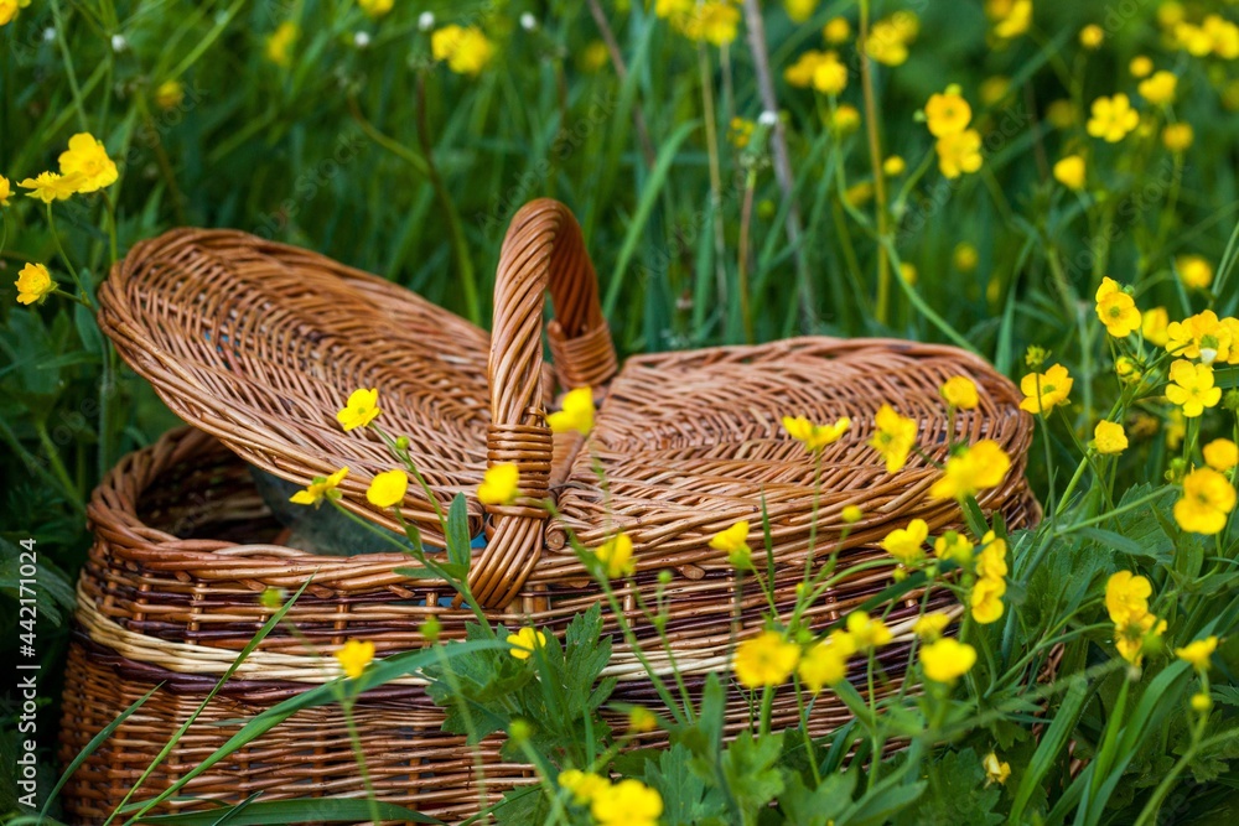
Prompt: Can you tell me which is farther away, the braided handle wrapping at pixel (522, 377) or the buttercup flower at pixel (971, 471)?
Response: braided handle wrapping

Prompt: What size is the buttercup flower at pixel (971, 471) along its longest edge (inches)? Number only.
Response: 1.1

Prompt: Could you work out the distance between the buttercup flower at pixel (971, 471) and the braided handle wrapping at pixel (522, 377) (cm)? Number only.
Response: 19.1

